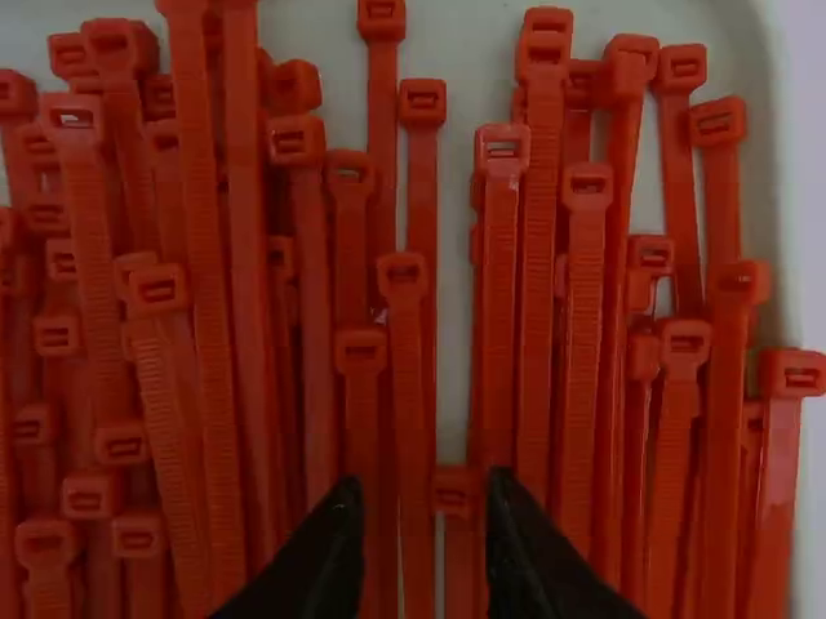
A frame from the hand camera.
| fingertips to the shallow white plastic dish at 764,41 along approach axis | 44 mm |
| Wrist image vertical direction from the tool axis for the shallow white plastic dish at 764,41 | up |
| planar end effector move to the strap at 403,271 | left: 4 mm; up: 38 mm |
